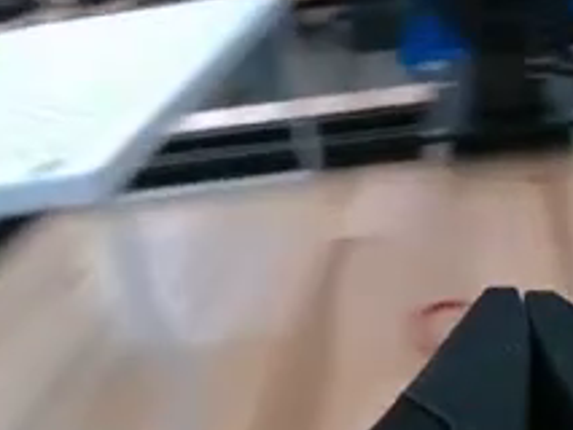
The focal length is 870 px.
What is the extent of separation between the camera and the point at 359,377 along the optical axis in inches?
16.14

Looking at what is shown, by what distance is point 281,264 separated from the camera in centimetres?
53.4

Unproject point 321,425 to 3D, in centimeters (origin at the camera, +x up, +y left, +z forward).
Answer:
(-9.1, -1.7, 38.4)

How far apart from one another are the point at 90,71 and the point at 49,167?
154 millimetres

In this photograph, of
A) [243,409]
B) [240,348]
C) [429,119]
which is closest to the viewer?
[243,409]

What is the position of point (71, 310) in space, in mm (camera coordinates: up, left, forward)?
(-55, 122, 543)

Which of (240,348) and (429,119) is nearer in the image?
(240,348)

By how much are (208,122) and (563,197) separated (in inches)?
13.77

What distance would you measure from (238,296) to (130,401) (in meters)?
0.096

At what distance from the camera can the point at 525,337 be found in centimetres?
8.8

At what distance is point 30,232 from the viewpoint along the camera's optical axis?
0.673 metres

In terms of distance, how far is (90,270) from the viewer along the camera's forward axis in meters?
0.589

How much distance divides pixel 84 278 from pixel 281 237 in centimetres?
12.5

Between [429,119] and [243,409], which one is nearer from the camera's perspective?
[243,409]

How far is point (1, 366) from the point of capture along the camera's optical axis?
502mm

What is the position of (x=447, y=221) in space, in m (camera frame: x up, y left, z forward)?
(-0.004, -0.101, 0.535)

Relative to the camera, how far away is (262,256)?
0.552m

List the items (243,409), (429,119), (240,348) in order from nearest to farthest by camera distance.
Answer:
(243,409), (240,348), (429,119)

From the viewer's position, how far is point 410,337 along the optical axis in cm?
43.0

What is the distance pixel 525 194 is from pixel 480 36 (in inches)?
4.81

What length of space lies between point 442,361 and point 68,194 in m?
0.264

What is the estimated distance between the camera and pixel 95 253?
24.01 inches
